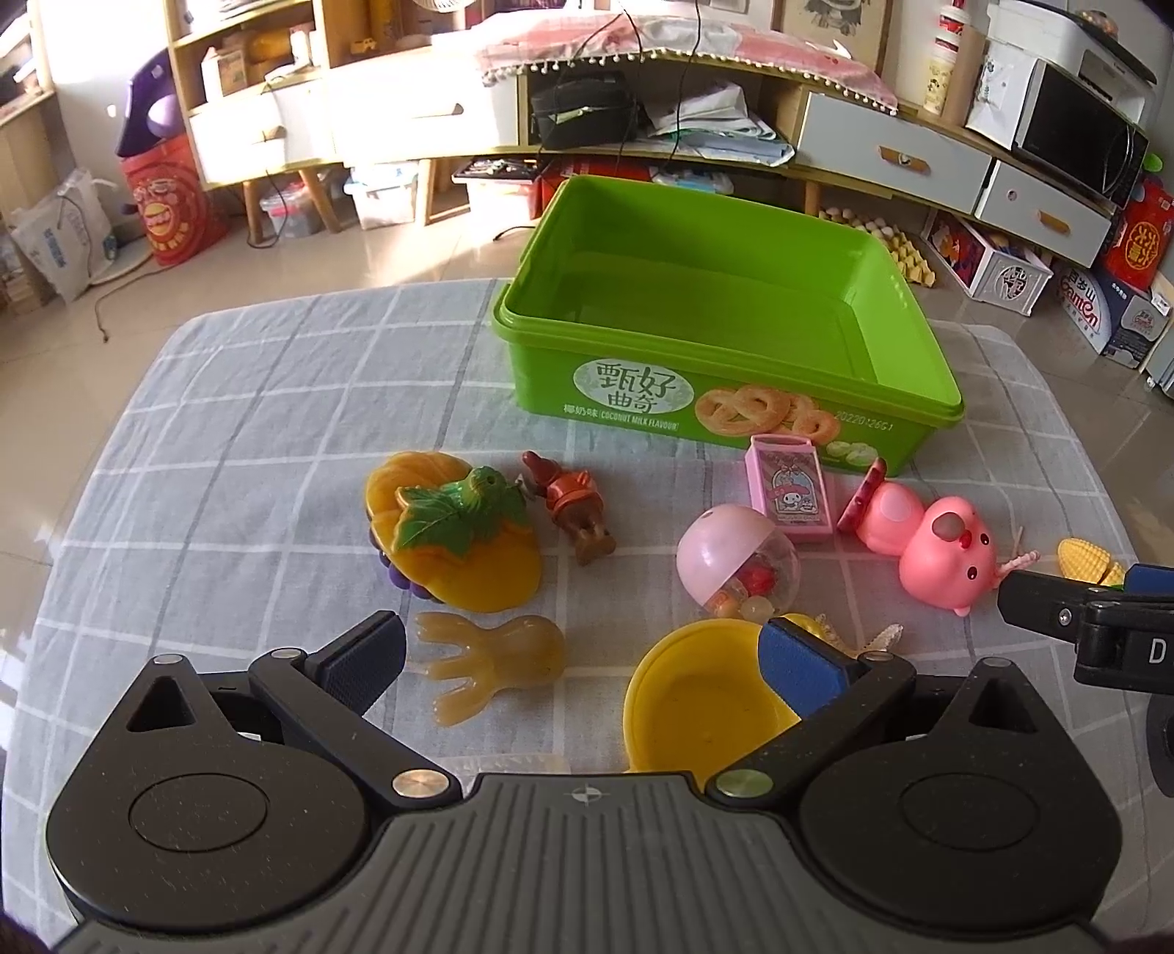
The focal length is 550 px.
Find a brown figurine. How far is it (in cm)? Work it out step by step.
Location: (572, 494)
Opposite edges: (552, 460), (602, 556)
Size in pixels = √((602 - 552)² + (556 - 460)²) = 108 px
Actual size ≈ 5.1 cm
Depth = focal length · actual size / size in pixels = 550 · 5.1 / 108 = 26.0 cm
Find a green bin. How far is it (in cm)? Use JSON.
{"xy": [662, 310], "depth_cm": 37.1}
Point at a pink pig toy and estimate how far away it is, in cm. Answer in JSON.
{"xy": [943, 544], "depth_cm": 21.4}
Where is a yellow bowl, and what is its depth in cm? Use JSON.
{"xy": [698, 707], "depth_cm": 21.3}
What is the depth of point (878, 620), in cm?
23.9
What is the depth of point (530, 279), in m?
0.298
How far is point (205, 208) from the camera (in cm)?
104.0
